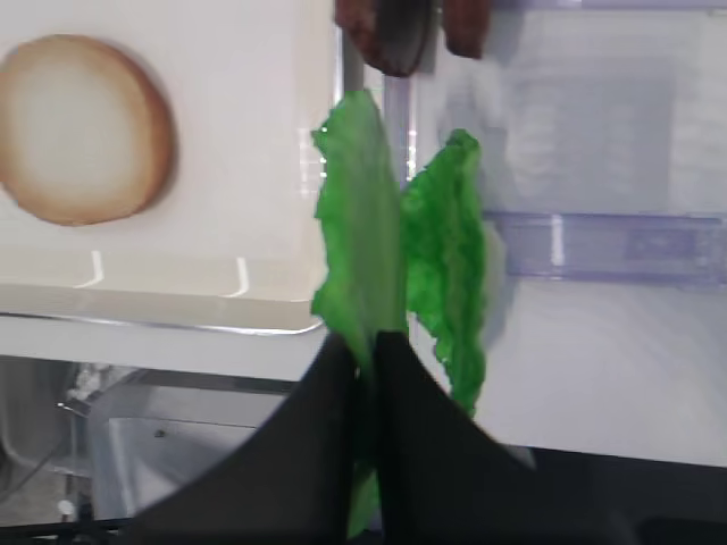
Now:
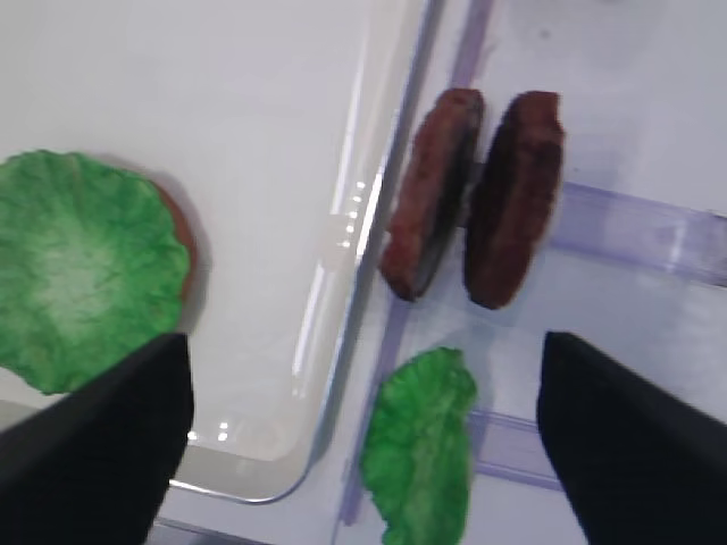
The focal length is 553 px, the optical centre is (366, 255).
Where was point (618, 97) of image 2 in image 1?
out of view
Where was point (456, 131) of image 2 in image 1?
out of view
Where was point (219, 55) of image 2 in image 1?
out of view
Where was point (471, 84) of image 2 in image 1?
out of view
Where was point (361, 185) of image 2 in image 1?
out of view
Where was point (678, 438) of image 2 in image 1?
on the gripper
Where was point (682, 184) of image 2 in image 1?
out of view
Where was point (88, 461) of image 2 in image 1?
on the gripper
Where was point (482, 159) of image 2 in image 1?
out of view
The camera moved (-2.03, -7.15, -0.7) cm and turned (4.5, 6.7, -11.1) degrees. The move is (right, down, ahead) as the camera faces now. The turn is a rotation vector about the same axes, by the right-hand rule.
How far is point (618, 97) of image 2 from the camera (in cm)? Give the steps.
In image 1: out of view, so can't triangulate
Depth by eye ≈ 27.2 cm
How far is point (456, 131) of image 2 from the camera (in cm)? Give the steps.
In image 1: out of view, so can't triangulate
Depth by eye ≈ 20.2 cm
